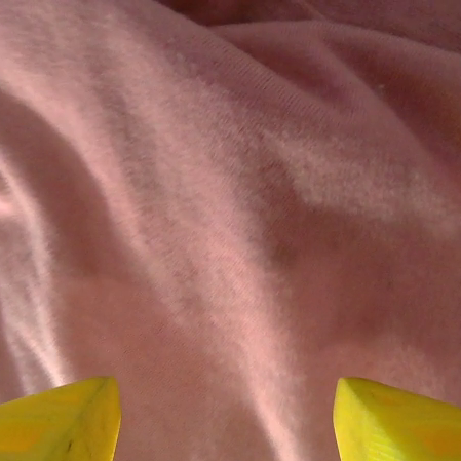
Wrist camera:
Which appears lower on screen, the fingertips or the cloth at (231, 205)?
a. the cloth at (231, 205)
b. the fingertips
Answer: b
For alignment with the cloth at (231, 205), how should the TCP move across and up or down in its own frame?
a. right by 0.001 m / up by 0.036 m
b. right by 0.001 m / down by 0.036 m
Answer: a
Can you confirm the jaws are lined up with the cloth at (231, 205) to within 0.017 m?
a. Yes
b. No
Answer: b
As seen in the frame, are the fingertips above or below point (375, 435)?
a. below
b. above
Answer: b
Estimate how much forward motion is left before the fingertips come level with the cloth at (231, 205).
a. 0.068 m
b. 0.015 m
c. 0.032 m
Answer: b
